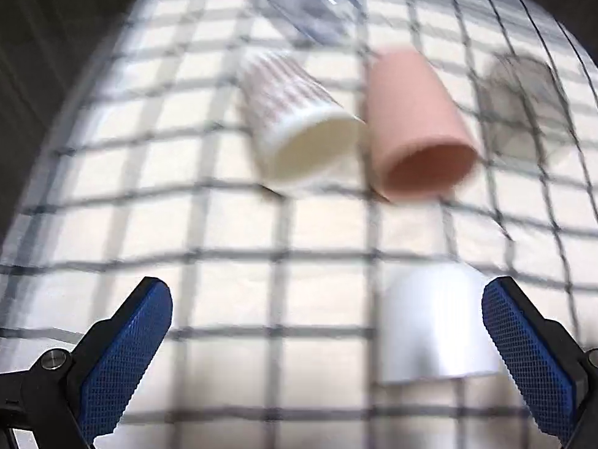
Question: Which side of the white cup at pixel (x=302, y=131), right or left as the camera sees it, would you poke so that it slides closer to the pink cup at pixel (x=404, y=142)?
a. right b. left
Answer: b.

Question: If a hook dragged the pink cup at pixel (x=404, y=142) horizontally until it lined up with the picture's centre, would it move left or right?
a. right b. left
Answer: b.

